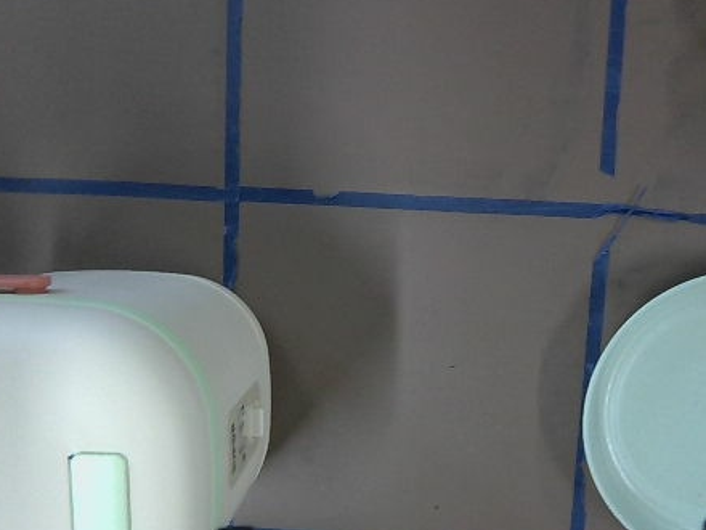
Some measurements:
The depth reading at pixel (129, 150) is fifty-one centimetres.
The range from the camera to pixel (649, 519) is forty-eight centimetres.
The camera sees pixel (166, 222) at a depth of fifty-one centimetres.
